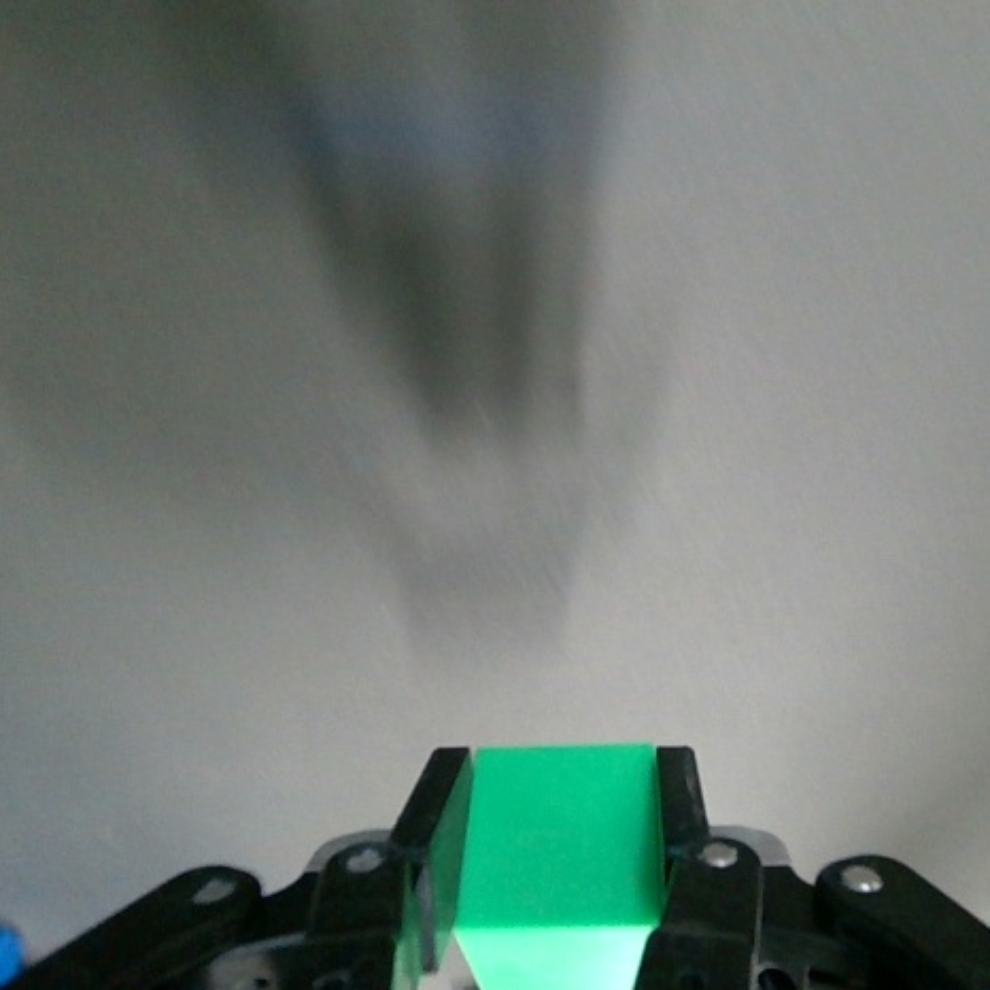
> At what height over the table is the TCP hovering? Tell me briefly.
To bring its tips level with the table, the hand must descend 3.1 inches.
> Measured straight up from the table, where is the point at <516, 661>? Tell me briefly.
Measured up from the table, the point at <516, 661> is at 0.0 inches.
